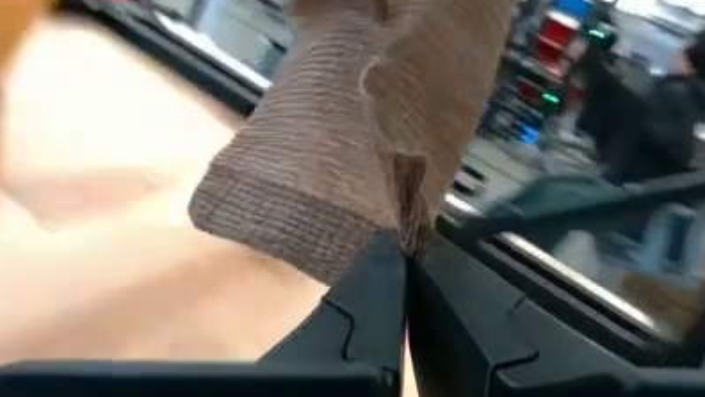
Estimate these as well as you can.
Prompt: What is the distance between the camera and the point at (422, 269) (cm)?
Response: 8.8 cm.

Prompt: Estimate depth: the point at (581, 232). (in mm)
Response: 566 mm.

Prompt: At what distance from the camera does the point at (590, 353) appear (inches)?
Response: 2.5 in.

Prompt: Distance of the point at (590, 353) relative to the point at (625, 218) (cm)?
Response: 50.3 cm.

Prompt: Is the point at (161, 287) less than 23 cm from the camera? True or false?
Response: False.

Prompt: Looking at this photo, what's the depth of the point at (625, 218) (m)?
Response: 0.517 m.

